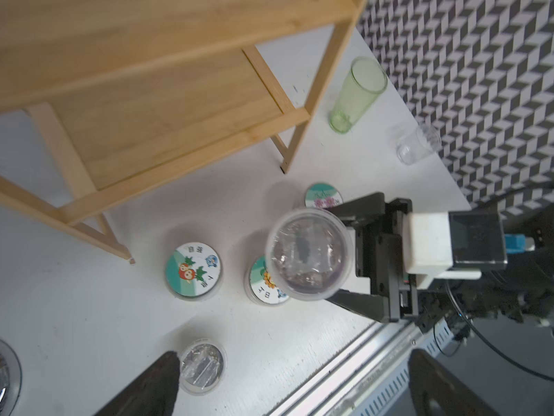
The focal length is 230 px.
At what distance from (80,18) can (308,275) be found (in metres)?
0.236

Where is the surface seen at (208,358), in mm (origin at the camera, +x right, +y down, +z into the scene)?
(-101, 208, 333)

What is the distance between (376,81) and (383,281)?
46.4 cm

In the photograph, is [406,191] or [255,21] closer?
[255,21]

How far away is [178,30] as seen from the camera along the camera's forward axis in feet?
0.620

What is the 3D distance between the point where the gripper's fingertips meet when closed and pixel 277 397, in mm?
389

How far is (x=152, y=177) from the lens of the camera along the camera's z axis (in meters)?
0.282

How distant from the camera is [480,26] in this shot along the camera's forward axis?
0.549 m

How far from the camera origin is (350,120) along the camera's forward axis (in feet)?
1.873

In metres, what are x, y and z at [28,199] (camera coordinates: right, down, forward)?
(-0.207, -0.006, 0.201)

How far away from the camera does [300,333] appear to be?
0.430m

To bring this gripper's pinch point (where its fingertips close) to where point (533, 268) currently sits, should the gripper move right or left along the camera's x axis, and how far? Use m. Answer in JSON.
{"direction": "right", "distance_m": 0.191}

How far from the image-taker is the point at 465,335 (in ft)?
1.601

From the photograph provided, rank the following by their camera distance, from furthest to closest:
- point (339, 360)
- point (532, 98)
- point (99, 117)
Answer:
1. point (532, 98)
2. point (339, 360)
3. point (99, 117)

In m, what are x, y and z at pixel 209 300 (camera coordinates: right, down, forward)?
(-0.119, 0.156, 0.411)

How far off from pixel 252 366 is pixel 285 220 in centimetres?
32.5

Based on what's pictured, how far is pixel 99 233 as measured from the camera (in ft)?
1.041

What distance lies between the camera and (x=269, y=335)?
0.416 meters

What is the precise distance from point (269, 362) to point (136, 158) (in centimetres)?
36.8

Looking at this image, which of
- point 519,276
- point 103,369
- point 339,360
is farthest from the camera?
point 339,360

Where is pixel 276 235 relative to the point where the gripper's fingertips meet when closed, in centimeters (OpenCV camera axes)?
(-0.3, -3.4, 10.1)

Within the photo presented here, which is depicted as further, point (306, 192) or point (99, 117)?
point (306, 192)

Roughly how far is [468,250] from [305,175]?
0.428 meters

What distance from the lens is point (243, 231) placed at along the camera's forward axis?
0.464 metres

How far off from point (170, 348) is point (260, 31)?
42.8 centimetres

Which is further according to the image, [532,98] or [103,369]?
[532,98]

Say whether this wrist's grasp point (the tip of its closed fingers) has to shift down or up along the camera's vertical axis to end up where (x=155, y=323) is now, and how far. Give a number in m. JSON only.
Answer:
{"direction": "down", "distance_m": 0.126}
